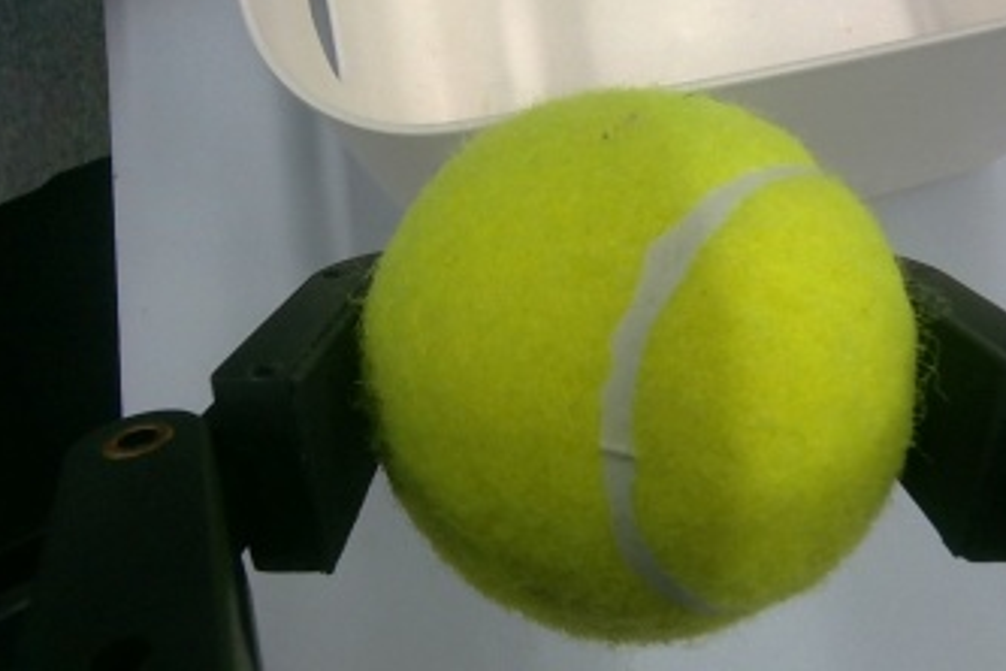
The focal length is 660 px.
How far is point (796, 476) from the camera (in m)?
0.062
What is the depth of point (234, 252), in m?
0.272
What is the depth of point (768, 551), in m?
0.063
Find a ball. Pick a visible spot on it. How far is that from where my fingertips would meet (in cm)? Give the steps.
Where the fingertips would meet: pixel (624, 346), depth ≈ 11.2 cm
Ball: pixel (638, 324), depth ≈ 6.0 cm
Forward = object depth - fingertip depth = 6.0 - 11.2 = -5.2 cm
Right of the fingertips ≈ -0.3 cm
Down from the fingertips ≈ -0.5 cm
Straight-line distance = sqrt(forward^2 + right^2 + down^2) = sqrt((-5.2)^2 + (-0.3)^2 + (-0.5)^2) = 5.2 cm
